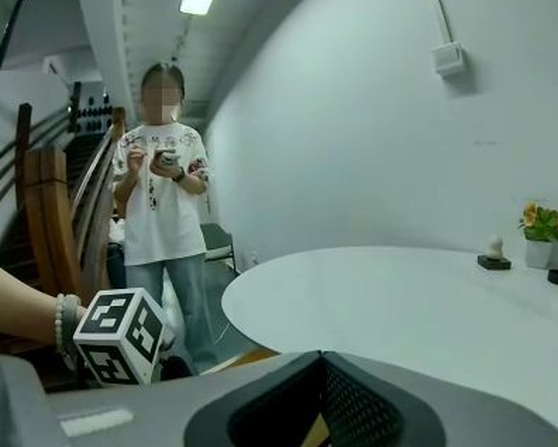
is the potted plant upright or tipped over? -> it's standing upright.
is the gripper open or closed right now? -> it looks closed
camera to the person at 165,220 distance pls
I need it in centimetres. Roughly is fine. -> around 89 cm
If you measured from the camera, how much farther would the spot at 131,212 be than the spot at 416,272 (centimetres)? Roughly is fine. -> around 45 cm
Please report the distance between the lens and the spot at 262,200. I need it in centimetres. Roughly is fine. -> around 166 cm
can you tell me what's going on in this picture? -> someone in a white top and jeans stands by a staircase looking after something in their hands, while another arm reaches in near a cube with black and white markers beside a big white table.
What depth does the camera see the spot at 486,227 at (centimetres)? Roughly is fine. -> around 39 cm
